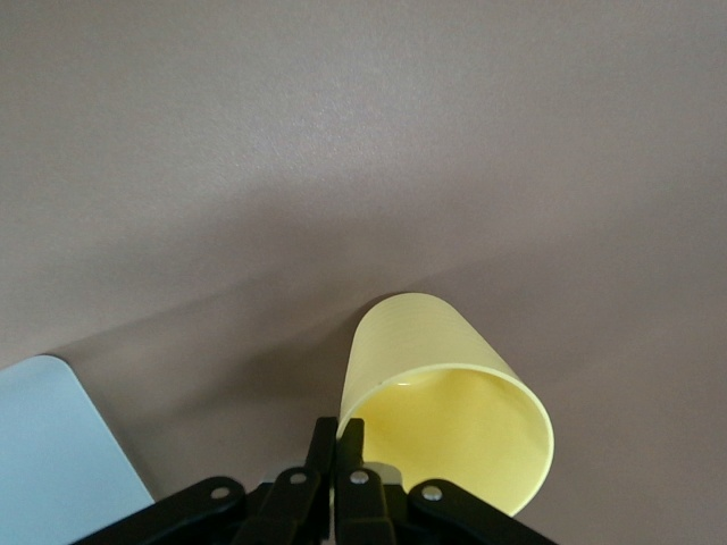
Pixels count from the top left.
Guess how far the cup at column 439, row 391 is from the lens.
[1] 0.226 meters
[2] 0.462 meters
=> 1
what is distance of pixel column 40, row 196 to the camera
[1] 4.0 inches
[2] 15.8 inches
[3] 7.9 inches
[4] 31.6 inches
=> 3
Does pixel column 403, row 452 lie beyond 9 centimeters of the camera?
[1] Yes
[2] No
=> 1
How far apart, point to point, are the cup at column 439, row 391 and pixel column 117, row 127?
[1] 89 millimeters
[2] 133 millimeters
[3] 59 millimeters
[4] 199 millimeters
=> 4
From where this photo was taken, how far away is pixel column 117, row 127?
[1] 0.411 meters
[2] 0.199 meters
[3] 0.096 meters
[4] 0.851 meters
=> 2
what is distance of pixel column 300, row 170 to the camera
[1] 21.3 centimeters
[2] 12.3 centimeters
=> 1
